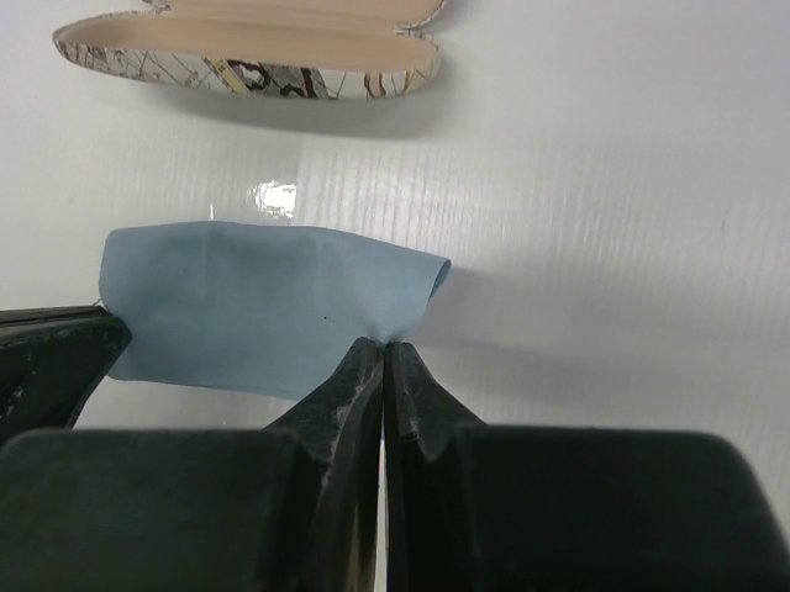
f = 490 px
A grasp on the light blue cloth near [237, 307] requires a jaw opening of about 6.3 cm.
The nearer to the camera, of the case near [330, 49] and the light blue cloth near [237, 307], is the light blue cloth.
